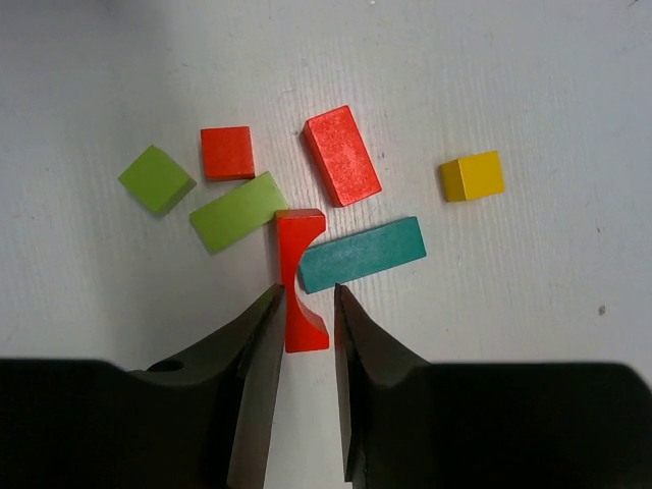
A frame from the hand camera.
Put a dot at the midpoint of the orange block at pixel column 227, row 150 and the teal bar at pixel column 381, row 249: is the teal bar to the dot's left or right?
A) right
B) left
A
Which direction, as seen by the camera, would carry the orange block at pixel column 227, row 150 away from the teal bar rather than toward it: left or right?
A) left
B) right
A
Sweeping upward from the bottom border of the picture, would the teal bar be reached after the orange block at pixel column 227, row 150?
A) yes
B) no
B
